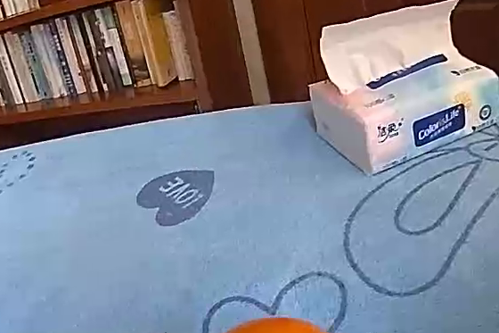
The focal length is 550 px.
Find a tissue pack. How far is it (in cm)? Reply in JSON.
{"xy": [406, 120], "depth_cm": 37.6}
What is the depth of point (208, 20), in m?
1.173
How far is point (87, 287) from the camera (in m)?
0.339
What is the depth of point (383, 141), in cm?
37.6
